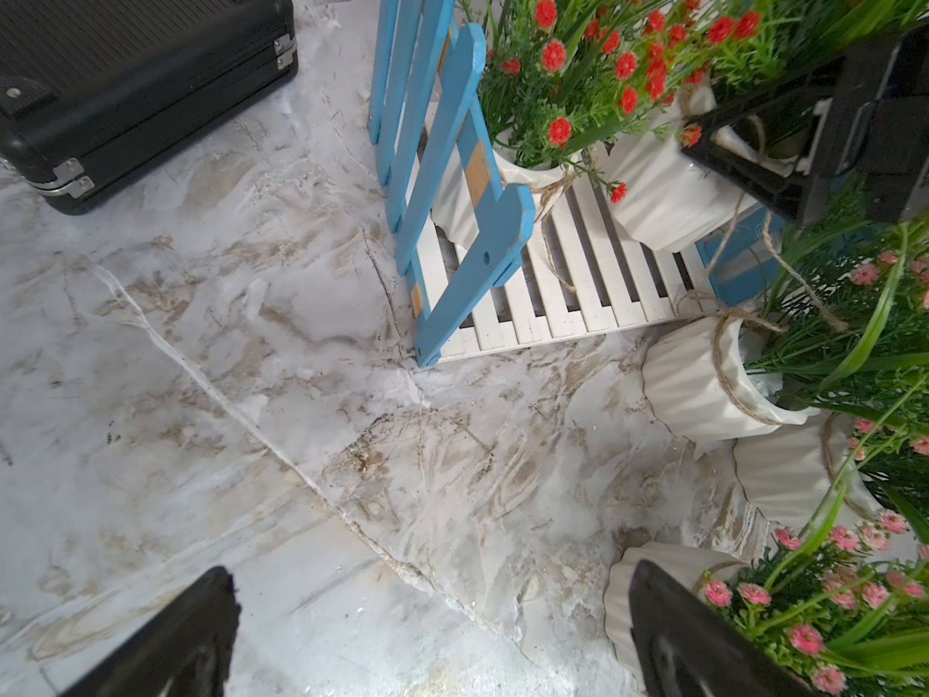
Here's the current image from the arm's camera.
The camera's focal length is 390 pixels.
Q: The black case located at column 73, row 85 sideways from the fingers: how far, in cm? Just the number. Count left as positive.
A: 20.1
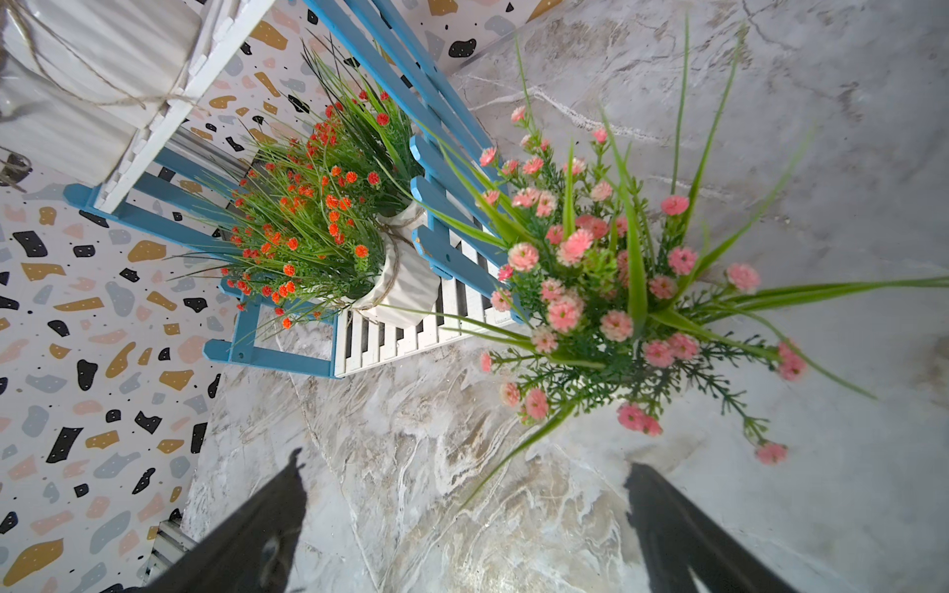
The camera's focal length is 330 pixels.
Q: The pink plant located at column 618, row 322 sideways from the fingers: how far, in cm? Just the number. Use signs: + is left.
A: -5.4
